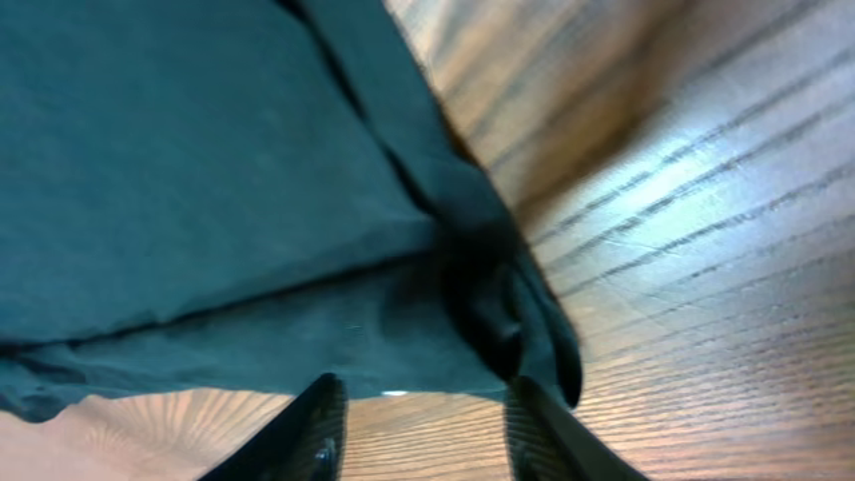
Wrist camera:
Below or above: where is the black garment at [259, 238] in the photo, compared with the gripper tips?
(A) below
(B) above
B

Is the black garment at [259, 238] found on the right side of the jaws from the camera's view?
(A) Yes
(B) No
B

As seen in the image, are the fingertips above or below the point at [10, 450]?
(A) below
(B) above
B

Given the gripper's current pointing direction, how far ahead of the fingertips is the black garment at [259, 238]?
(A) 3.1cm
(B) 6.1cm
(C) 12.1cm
B

